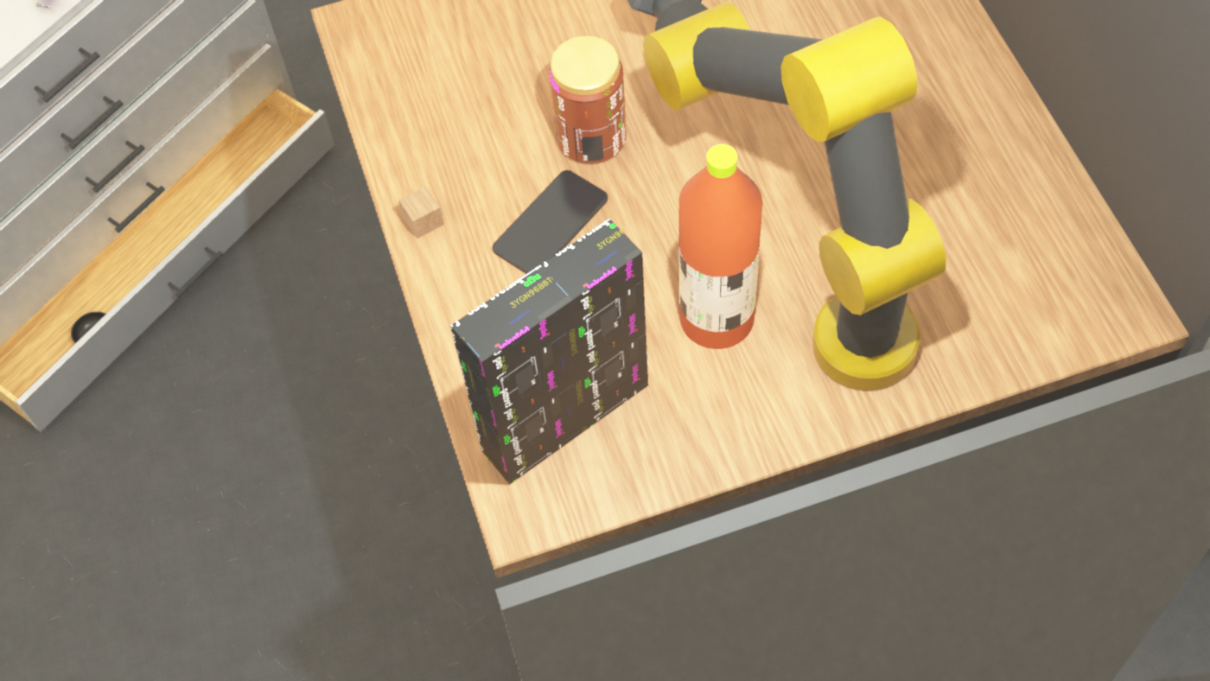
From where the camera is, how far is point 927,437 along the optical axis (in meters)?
2.728

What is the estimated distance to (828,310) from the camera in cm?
179.8

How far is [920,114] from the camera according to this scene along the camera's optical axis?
197.8 centimetres

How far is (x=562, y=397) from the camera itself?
1673 millimetres

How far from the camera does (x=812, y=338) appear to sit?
71.36 inches

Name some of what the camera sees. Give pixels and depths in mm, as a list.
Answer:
- phone (550, 221): 1911 mm
- cube (421, 212): 1890 mm

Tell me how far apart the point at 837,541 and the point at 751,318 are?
382 millimetres

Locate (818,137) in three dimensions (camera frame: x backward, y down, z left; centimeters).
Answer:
(-153.8, -19.9, -20.9)

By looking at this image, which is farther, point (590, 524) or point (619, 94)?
point (619, 94)

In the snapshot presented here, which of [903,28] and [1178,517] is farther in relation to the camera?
[903,28]

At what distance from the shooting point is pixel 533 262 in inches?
74.08

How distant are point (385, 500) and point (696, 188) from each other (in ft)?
4.189

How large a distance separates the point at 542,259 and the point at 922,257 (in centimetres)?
48.5

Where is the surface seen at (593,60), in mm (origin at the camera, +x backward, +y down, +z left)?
(-1856, -333, 14)

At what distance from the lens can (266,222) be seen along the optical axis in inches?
119.10

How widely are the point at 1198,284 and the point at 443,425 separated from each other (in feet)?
4.667

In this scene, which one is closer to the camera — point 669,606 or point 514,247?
point 669,606

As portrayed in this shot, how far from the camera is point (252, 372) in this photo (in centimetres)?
285.7
